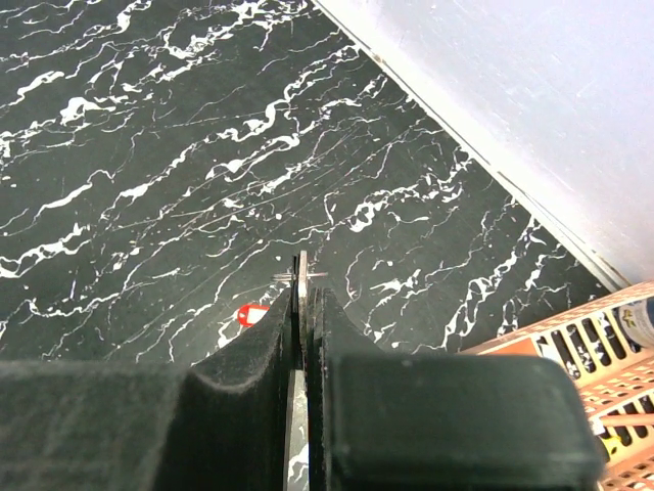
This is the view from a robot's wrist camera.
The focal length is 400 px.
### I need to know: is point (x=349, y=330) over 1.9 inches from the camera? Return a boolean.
True

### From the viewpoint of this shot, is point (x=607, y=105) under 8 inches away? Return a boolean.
False

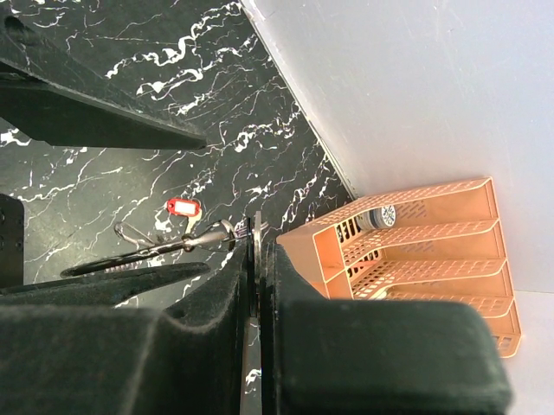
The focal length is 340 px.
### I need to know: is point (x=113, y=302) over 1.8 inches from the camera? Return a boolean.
True

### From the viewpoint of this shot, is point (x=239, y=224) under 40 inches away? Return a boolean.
True

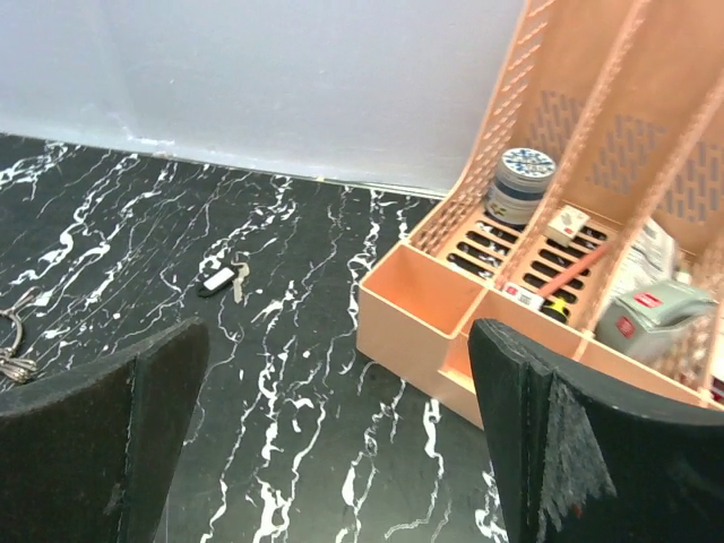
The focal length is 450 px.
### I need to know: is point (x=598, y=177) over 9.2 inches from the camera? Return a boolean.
True

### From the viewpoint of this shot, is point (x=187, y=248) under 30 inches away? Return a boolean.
True

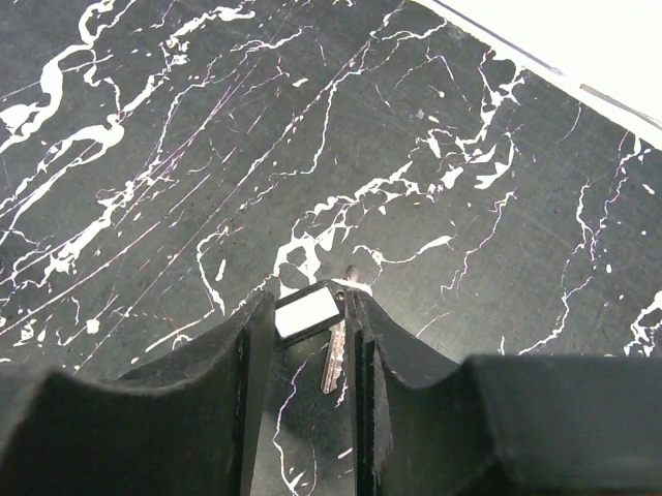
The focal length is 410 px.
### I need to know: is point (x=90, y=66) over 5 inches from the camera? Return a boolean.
True

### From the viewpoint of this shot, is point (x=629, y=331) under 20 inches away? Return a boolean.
True

